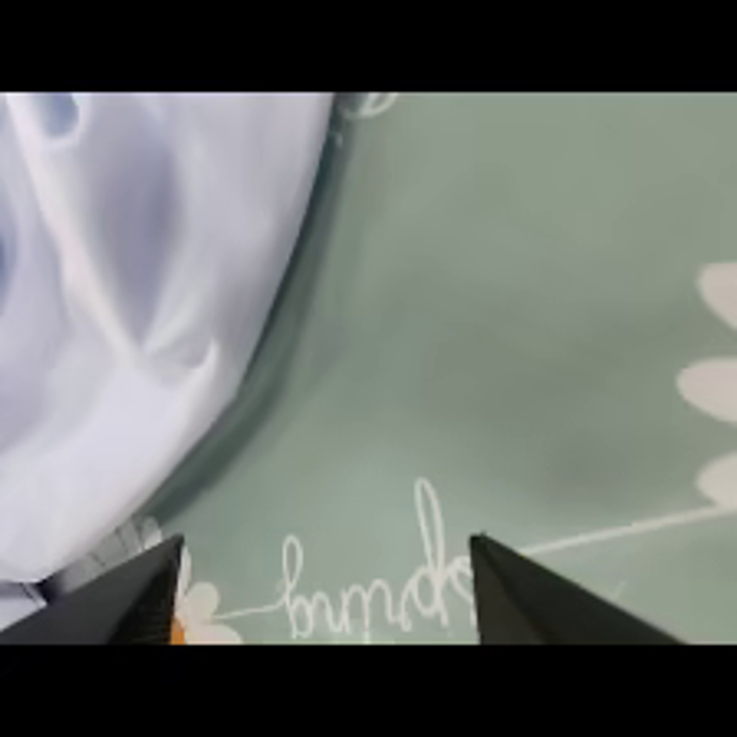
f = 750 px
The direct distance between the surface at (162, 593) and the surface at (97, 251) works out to 6.1 inches.
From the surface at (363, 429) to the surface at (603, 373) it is 3.1 inches.
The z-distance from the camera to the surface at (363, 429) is 9.0 inches.
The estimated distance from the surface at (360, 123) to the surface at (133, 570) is 4.9 inches.
